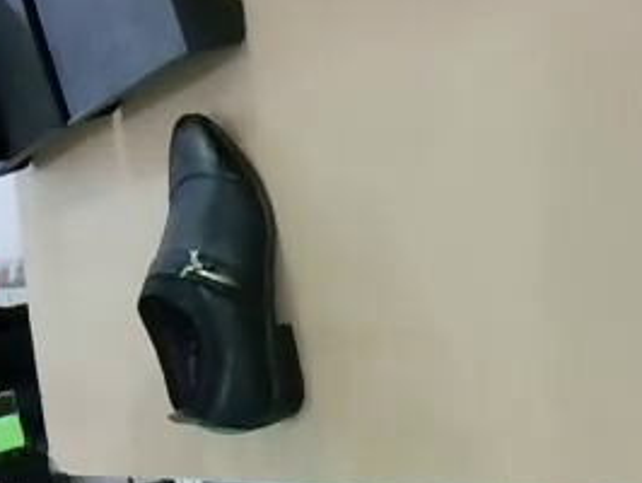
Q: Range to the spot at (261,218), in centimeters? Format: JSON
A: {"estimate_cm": 70.0}
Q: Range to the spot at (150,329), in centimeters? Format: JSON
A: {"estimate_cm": 67.8}
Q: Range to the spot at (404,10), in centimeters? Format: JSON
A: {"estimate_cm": 59.7}
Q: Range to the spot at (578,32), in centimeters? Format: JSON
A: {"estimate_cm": 49.4}
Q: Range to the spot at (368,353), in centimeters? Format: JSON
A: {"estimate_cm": 63.2}
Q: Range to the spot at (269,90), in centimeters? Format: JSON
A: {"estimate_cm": 70.8}
